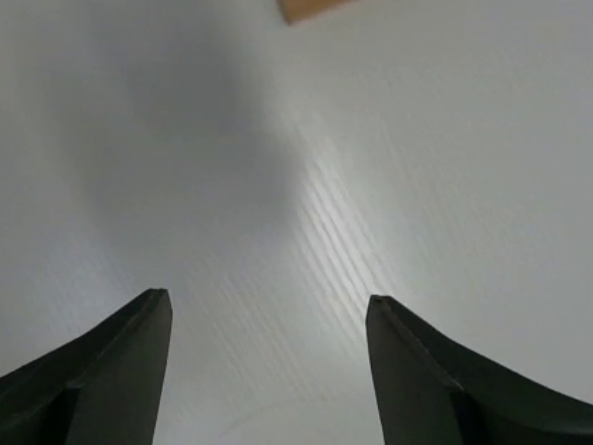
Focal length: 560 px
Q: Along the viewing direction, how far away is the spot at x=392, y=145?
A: 30.1 centimeters
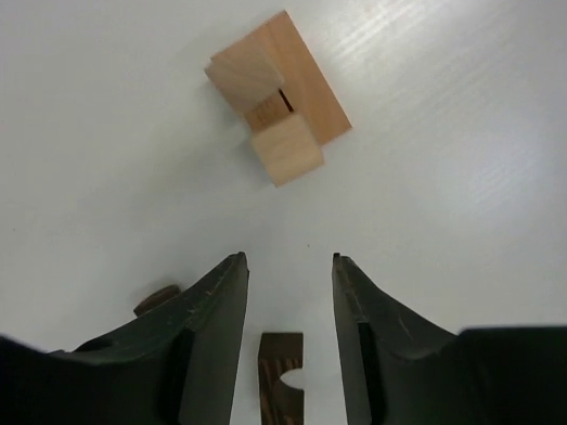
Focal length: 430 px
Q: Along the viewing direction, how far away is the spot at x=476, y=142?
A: 25.4 centimeters
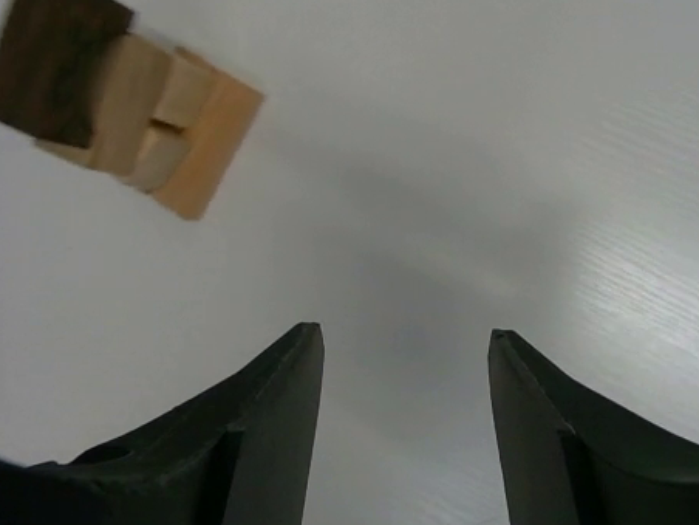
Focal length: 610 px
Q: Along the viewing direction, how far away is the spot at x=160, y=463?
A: 7.2 centimeters
